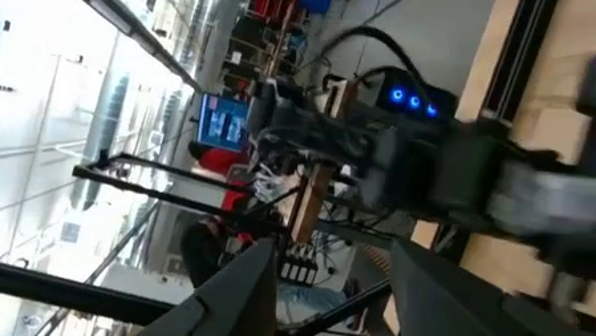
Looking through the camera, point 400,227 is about 2.3 m away.
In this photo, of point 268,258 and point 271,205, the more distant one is point 271,205.
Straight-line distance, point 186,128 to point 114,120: 0.8 m.
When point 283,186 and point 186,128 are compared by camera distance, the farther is point 186,128.
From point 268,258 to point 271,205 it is 2.2 m.
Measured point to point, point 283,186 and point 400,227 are 0.7 m apart.
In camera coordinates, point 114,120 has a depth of 5.0 m.
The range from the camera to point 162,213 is 5.4 m.
